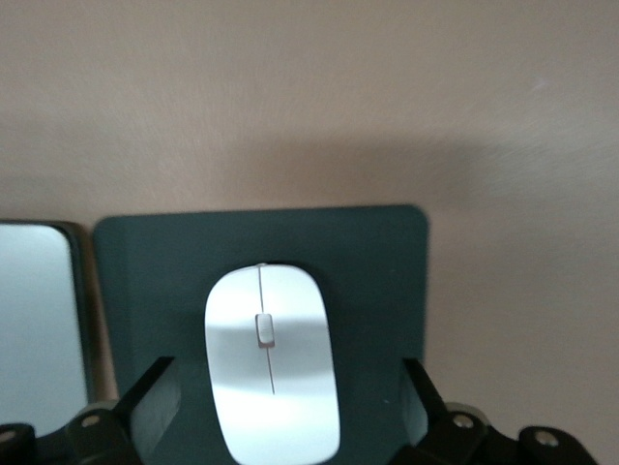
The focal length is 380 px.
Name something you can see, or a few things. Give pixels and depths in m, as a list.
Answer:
- white oval mouse [273,363]: 0.175 m
- white flat board [34,310]: 0.170 m

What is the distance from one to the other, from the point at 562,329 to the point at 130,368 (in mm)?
226

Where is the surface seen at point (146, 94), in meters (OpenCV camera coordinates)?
(-0.073, -0.062, 0.163)

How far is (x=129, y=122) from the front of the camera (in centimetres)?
16.5

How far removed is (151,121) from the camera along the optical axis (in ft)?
0.543

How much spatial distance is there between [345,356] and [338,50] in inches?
5.77

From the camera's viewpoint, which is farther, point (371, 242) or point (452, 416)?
point (371, 242)

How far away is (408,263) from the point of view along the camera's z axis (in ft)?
0.604

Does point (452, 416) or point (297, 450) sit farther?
point (297, 450)

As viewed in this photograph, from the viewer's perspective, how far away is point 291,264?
18.2 centimetres

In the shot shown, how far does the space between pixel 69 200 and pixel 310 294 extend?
120 mm

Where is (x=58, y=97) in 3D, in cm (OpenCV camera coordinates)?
(-11.1, -6.1, 16.2)

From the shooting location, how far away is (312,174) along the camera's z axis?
17.3 centimetres

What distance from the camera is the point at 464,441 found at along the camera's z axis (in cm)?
9.6

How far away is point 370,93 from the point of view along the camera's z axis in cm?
16.7

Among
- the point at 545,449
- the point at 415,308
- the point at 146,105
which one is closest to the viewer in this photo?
the point at 545,449

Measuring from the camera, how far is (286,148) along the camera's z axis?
0.170 metres

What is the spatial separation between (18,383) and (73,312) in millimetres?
47
